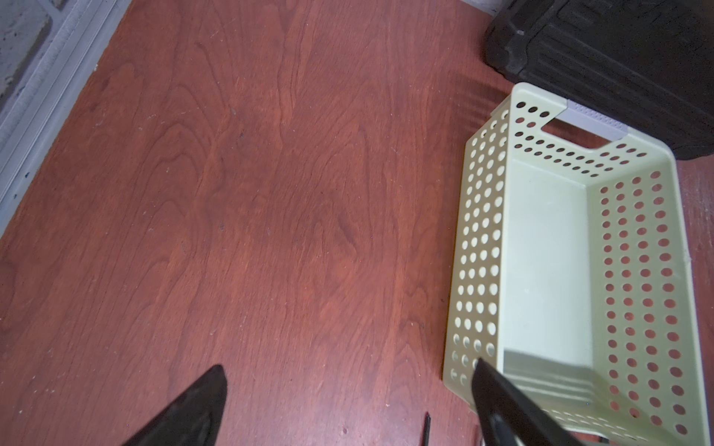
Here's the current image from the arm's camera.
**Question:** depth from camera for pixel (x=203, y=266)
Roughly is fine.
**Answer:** Roughly 0.23 metres from the viewpoint.

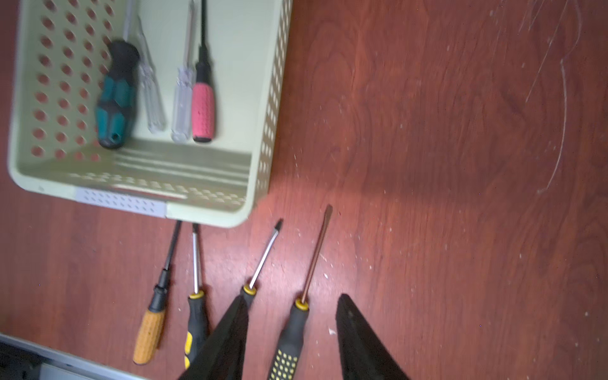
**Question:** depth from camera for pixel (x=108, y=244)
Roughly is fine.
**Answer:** Roughly 0.25 metres from the viewpoint.

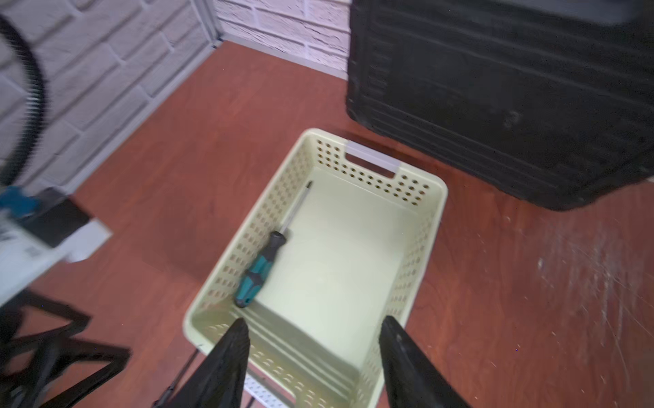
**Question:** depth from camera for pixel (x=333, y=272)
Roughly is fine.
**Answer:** Roughly 0.34 metres from the viewpoint.

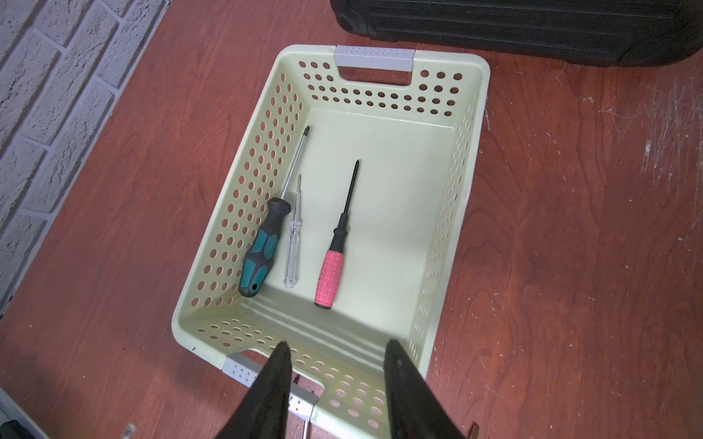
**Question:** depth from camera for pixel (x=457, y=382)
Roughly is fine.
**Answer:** Roughly 0.22 metres from the viewpoint.

